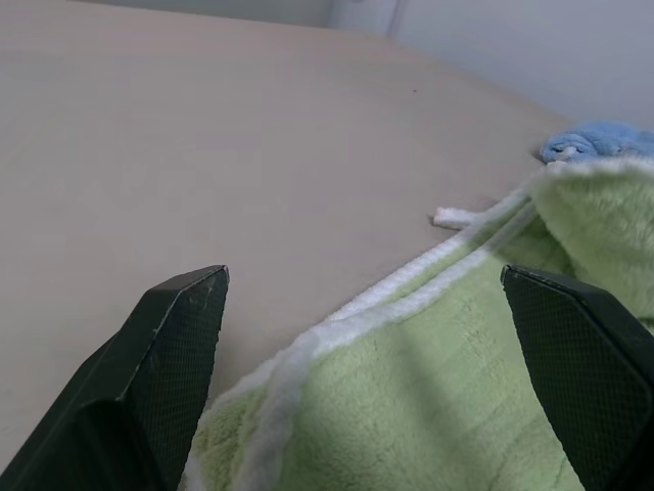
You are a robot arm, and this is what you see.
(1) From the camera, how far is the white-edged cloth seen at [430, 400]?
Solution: ~5.5in
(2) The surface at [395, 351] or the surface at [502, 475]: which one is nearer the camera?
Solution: the surface at [502, 475]
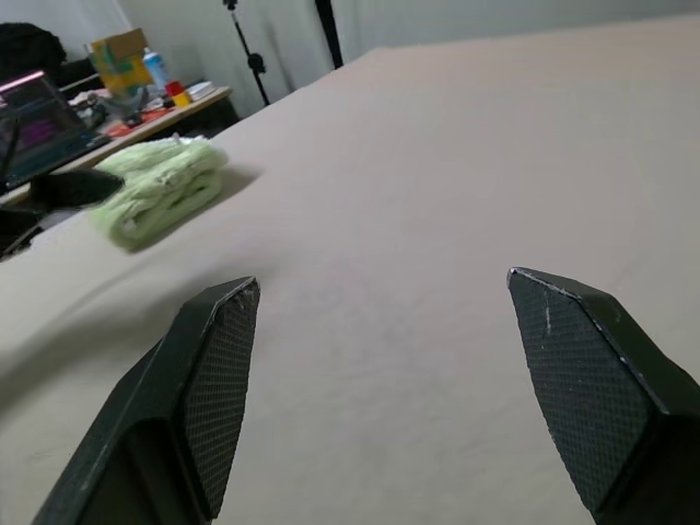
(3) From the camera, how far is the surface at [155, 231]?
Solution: ~18.0in
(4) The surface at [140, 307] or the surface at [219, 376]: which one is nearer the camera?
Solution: the surface at [219, 376]
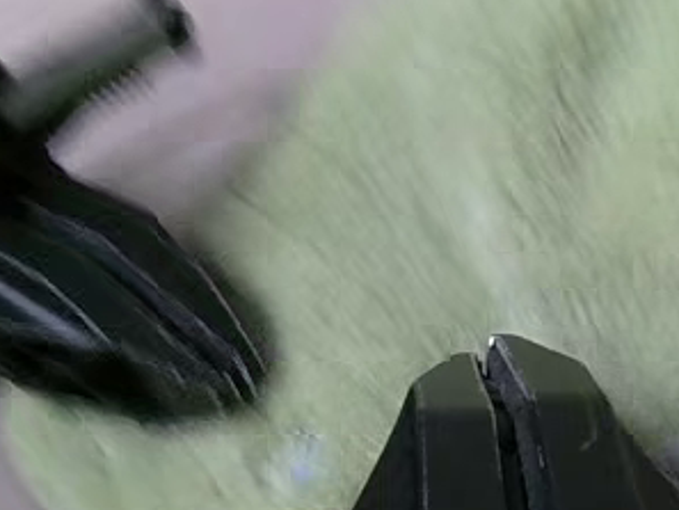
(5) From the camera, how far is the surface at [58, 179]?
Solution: ~6.0in
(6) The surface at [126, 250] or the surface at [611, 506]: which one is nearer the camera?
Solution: the surface at [611, 506]
